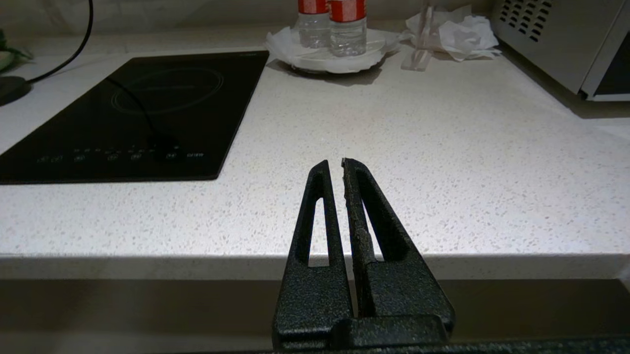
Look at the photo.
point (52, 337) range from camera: 42 cm
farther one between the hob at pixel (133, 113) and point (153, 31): point (153, 31)
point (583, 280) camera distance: 30 cm
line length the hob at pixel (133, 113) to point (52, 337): 33 cm
